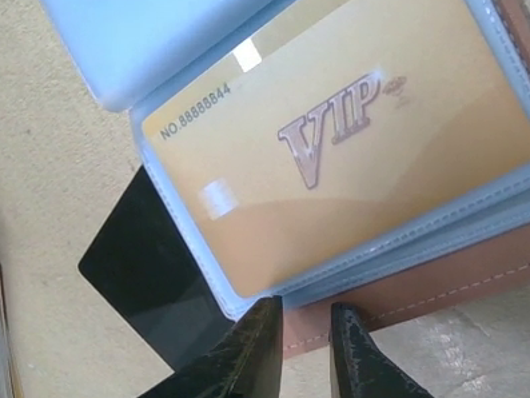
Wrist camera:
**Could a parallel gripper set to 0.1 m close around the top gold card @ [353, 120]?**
yep

